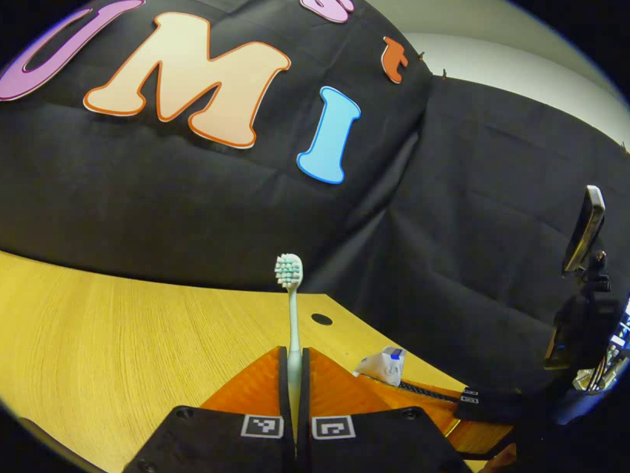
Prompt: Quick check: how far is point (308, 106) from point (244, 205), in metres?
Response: 0.316 metres.

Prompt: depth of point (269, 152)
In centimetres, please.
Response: 50.5 centimetres.

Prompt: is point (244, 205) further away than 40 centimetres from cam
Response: Yes.

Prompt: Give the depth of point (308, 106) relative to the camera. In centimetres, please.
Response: 52.5 centimetres.

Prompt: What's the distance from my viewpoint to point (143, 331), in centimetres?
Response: 25.6 centimetres.

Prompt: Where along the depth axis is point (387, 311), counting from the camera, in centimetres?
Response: 76.3 centimetres.

